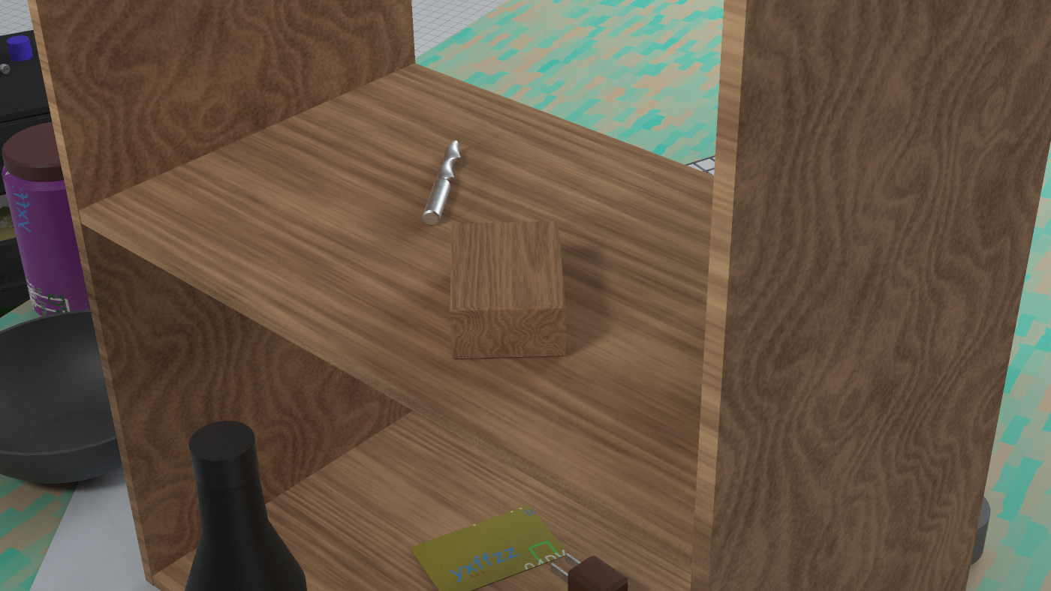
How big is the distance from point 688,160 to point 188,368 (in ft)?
2.135

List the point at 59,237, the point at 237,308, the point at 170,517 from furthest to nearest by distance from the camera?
the point at 59,237
the point at 170,517
the point at 237,308

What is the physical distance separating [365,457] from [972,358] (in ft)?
1.549

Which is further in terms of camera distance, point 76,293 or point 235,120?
point 76,293

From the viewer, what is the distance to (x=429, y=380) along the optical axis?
2.204ft

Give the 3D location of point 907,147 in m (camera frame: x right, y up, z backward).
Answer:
(0.144, 0.056, -0.571)

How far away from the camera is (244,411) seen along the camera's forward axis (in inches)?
37.73

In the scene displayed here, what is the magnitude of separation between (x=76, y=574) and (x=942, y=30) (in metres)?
0.657

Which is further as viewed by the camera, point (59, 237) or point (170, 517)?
point (59, 237)

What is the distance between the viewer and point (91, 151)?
800mm

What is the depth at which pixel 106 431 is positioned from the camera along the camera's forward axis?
42.56 inches

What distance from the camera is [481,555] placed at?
3.145 ft

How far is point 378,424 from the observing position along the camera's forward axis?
106.6 cm

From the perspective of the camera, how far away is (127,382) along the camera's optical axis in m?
0.876

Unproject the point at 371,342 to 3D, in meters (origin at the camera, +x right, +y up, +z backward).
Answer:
(-0.071, -0.022, -0.698)

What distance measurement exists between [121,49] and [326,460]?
352 mm

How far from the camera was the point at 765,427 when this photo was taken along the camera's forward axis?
0.565m
